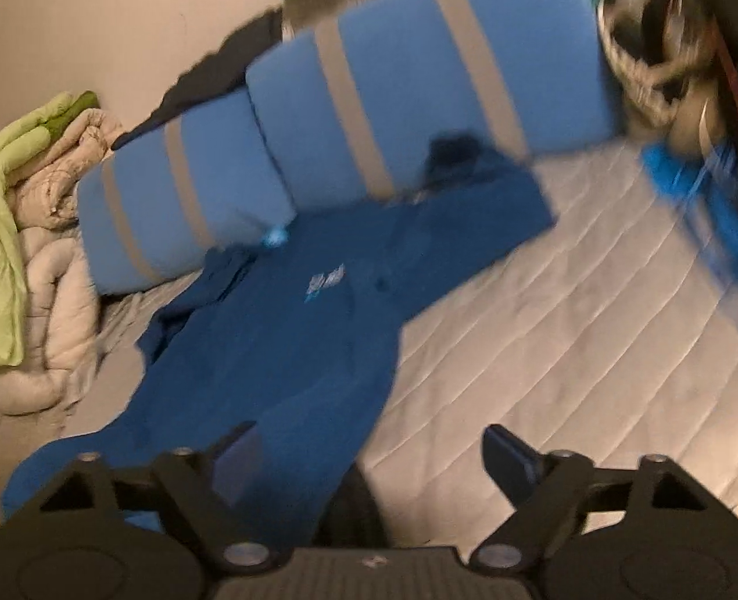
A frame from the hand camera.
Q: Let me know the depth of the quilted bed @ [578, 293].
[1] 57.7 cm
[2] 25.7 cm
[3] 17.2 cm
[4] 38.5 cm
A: [4]
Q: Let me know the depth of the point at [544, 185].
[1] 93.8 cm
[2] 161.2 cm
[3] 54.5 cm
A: [3]
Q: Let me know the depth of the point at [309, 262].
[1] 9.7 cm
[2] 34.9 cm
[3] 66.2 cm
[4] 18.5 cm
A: [3]
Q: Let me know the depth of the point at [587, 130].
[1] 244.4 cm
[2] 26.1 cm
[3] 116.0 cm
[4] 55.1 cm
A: [4]
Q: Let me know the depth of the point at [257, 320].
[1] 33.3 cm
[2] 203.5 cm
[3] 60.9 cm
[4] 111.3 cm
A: [3]
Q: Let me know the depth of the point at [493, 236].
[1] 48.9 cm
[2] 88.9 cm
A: [1]
